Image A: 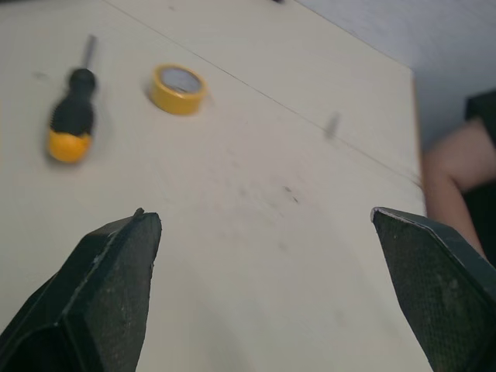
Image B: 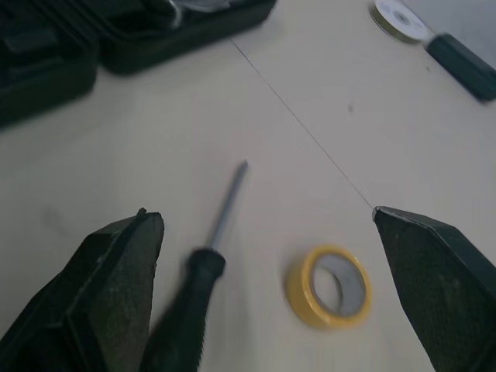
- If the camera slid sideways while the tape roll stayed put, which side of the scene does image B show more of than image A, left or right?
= left
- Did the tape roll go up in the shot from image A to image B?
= no
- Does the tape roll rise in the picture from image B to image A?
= yes
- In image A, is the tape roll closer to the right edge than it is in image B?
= no
